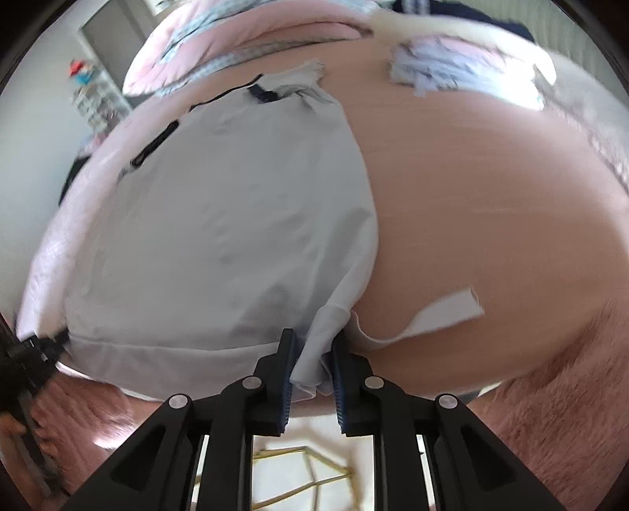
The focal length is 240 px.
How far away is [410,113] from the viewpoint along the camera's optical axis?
0.193 meters

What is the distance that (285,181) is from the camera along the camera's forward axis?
0.591 feet

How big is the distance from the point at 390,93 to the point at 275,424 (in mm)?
321

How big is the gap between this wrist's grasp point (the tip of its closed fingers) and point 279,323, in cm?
2.2

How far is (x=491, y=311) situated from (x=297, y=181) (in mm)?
158

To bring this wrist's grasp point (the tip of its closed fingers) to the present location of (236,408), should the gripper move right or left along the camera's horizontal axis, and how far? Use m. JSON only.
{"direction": "left", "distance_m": 0.025}

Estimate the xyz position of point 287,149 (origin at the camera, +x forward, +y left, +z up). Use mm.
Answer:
(200, 24, 114)

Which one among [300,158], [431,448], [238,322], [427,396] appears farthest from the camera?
[300,158]

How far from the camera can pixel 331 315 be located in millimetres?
111

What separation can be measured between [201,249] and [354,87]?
0.894 ft

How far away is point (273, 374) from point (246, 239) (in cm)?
10.5

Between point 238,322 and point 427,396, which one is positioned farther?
point 238,322

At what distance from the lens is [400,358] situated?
0.366ft

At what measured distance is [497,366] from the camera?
0.092 meters

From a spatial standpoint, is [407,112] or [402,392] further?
[407,112]

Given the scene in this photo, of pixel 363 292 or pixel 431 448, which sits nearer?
pixel 431 448

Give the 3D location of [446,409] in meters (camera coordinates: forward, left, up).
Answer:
(0.062, -0.043, -0.044)

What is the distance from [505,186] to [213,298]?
22.8 cm

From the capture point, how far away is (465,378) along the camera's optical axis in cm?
9.7

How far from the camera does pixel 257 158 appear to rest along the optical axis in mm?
205

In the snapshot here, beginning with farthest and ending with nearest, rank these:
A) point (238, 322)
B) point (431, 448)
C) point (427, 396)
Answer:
point (238, 322), point (427, 396), point (431, 448)

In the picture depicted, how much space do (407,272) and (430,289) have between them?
1.6 centimetres

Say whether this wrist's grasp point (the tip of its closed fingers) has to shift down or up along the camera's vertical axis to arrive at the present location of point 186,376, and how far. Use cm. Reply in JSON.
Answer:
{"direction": "down", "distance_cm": 2.8}

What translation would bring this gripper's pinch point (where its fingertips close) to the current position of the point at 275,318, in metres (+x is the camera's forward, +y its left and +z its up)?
(0.004, 0.023, 0.012)

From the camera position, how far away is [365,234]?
140 mm

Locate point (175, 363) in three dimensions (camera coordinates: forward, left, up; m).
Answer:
(0.136, 0.093, -0.060)

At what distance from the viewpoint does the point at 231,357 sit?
0.128 meters
